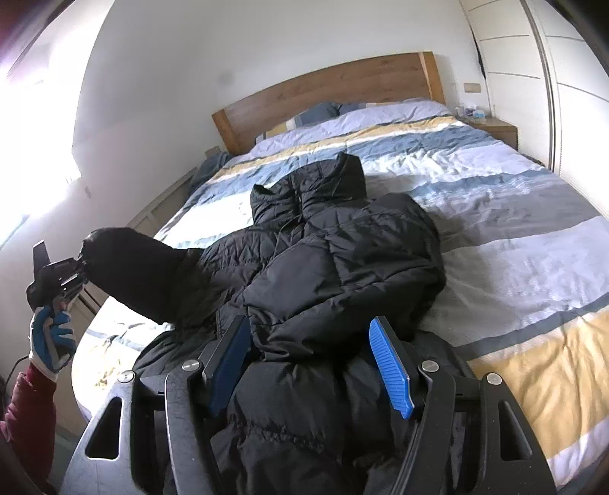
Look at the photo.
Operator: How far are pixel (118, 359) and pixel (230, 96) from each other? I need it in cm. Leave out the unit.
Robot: 220.0
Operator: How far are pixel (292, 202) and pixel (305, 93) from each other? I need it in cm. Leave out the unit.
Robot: 159.1
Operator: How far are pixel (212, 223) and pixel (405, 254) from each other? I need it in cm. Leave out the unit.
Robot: 80.1
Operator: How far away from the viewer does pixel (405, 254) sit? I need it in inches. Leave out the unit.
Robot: 11.0
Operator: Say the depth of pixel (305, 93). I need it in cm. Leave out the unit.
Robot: 160.8
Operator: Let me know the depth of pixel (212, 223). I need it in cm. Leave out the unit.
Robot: 89.0
